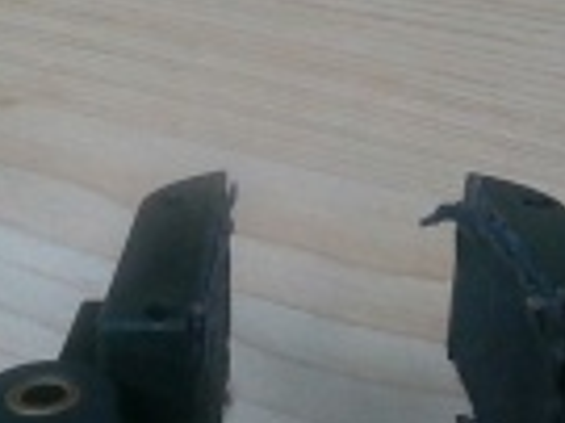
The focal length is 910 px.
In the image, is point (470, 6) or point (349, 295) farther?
point (470, 6)

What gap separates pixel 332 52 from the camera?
0.194 metres

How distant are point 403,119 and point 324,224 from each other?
3.1 centimetres

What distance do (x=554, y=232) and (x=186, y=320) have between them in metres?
0.038

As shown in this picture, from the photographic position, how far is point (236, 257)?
0.161 metres

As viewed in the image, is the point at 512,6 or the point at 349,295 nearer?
the point at 349,295

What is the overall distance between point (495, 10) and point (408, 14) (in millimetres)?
19

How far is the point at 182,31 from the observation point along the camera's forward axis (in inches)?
7.84

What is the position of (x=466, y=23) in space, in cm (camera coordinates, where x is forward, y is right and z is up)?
(19.9, 4.0, 4.1)

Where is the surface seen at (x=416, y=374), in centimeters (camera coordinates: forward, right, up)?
(14.6, 2.1, -2.6)

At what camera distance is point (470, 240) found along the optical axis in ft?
0.325

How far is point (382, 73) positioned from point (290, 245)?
0.048 m

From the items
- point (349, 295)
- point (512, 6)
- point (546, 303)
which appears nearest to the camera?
point (546, 303)

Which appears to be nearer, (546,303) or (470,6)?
(546,303)

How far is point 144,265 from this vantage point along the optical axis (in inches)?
3.36

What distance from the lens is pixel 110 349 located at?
75 millimetres

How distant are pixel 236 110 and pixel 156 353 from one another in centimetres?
11.3

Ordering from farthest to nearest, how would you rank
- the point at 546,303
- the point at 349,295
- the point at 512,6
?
the point at 512,6 > the point at 349,295 > the point at 546,303

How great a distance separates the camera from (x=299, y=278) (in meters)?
0.158

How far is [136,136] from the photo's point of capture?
18.0 cm

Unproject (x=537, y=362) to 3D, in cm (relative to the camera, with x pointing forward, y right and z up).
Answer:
(7.9, 2.2, -1.3)

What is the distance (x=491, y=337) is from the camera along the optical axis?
0.302 feet
